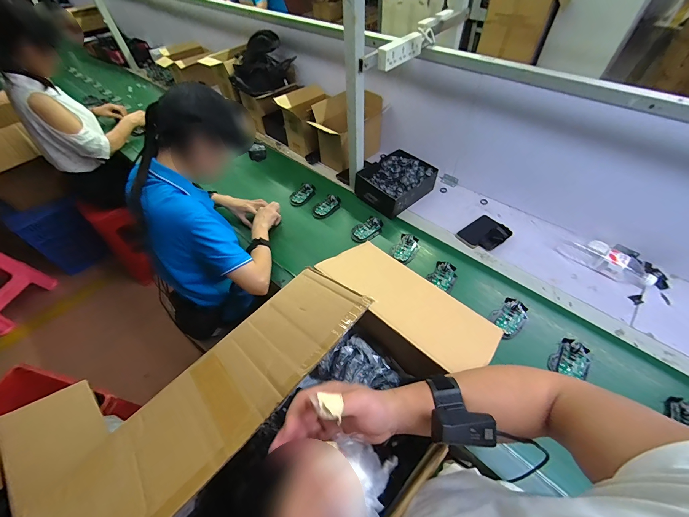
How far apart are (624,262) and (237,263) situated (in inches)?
39.25

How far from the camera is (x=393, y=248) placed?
2.976ft

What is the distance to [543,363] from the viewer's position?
2.221ft

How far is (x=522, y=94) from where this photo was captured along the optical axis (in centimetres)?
79.8

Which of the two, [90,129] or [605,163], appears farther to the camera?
[90,129]

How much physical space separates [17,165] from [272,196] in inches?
54.23

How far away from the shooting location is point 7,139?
1.37 meters

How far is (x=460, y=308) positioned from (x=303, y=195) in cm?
70.2

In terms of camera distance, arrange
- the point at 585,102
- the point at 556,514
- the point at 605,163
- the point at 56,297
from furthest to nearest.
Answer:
the point at 56,297 → the point at 605,163 → the point at 585,102 → the point at 556,514

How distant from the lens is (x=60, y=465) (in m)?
0.66

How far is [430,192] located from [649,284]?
64.7cm

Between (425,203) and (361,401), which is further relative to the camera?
(425,203)

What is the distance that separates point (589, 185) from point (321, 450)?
1.01 metres

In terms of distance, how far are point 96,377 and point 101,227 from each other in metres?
0.96

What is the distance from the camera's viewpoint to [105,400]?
1.04m

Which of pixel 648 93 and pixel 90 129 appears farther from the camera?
pixel 90 129

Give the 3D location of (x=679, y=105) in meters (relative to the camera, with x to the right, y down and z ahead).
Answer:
(0.673, -0.308, 0.588)

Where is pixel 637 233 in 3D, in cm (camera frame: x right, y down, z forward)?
(85.4, -7.4, 85.5)

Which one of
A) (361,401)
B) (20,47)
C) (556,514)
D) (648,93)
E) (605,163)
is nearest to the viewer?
(556,514)

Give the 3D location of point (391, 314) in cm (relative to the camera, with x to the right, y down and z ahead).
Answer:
(8.3, 9.8, 51.3)

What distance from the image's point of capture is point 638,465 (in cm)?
23.3

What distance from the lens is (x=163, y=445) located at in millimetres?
380

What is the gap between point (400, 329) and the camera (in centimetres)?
49.3
